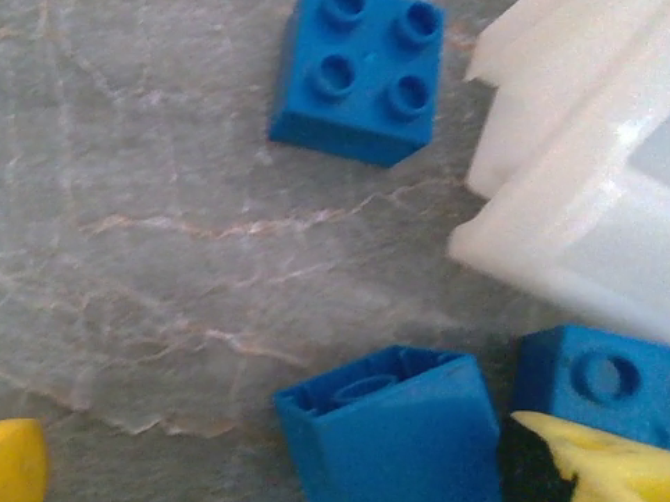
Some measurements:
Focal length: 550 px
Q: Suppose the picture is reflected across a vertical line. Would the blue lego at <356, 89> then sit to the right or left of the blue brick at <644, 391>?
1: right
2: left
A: 1: right
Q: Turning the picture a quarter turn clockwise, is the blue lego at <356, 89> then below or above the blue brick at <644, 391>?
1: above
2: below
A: 1: above
